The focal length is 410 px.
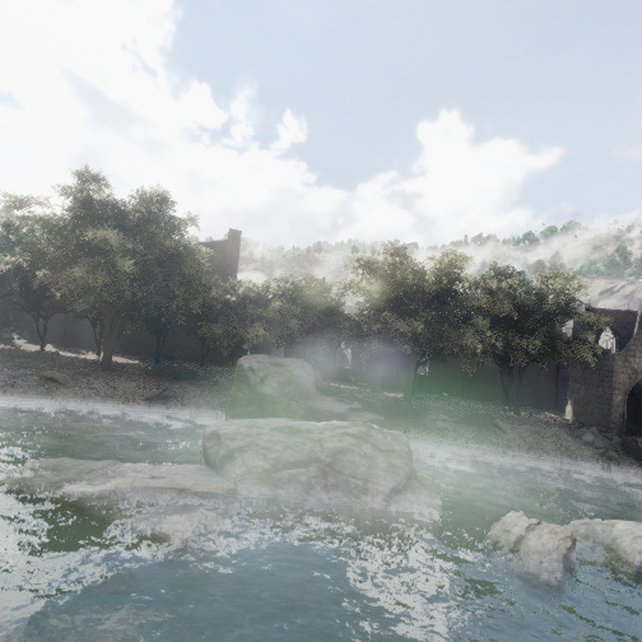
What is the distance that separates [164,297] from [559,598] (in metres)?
26.9

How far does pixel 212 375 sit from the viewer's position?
2827cm

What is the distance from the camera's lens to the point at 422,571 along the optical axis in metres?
12.0

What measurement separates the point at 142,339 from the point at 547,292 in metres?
36.3

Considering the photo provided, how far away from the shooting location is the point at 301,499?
13.0 meters

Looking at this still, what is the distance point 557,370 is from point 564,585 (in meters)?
36.9

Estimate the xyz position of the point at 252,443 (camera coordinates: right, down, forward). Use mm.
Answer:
(-2323, 4304, 14344)

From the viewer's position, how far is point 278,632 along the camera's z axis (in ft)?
28.7

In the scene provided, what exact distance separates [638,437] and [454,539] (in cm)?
2217

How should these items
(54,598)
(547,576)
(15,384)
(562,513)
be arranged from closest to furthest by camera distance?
(54,598), (547,576), (562,513), (15,384)

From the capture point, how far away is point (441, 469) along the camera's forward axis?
21403 mm

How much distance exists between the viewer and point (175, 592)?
973 cm

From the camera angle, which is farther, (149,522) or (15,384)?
(15,384)

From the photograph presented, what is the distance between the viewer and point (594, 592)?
11332mm

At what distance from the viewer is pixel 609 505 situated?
19.3m

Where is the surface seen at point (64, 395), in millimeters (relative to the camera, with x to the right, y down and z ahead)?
(-13007, 3844, 21642)

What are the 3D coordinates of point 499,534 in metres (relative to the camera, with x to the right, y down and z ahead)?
(5.76, 6.86, 12.71)

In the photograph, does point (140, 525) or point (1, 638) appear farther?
point (140, 525)

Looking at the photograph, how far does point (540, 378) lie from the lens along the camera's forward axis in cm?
4241

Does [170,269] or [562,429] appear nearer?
[170,269]

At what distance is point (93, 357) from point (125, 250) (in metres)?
10.1

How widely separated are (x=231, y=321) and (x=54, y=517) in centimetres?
1813

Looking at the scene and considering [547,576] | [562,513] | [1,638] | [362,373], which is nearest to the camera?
[1,638]
